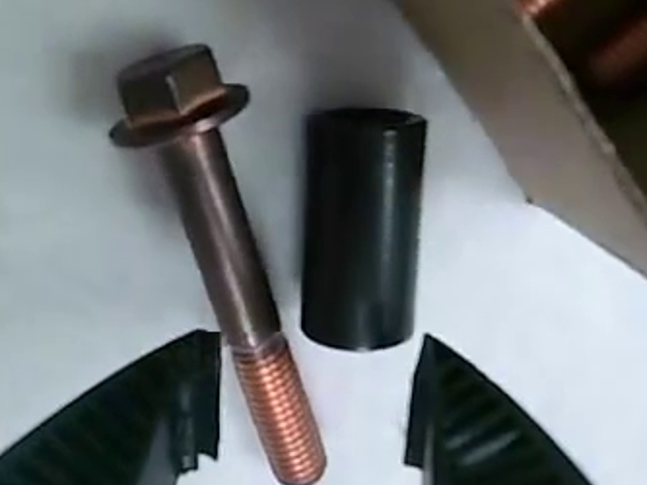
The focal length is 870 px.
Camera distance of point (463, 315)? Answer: 14.8 centimetres
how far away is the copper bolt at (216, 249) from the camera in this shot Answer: 12.7 centimetres
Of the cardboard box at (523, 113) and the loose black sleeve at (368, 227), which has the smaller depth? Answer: the cardboard box
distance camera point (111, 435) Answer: 10.8 centimetres
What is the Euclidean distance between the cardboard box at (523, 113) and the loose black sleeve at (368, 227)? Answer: 3.0 centimetres
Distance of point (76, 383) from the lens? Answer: 14.2 centimetres
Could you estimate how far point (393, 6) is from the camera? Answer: 13.2 centimetres
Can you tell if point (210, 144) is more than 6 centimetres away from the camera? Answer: yes
